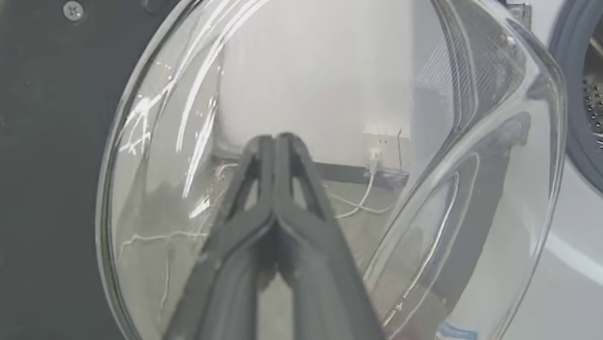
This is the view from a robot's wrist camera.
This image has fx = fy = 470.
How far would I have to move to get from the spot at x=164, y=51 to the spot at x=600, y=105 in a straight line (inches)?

32.7in

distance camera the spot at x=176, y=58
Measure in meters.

0.202m

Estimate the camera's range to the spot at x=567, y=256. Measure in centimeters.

53.3cm

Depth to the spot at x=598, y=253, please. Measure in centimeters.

53.0cm

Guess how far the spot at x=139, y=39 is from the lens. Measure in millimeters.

195mm

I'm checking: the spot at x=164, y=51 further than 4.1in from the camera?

yes

